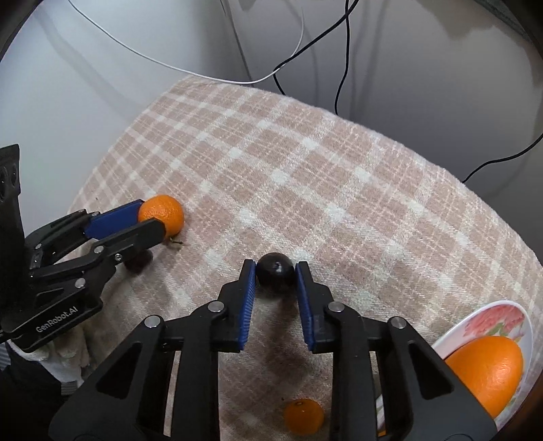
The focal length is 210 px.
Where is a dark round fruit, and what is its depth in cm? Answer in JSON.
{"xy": [276, 273], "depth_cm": 10.9}
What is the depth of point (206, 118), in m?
0.200
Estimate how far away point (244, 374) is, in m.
0.106
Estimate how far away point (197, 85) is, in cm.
23.6
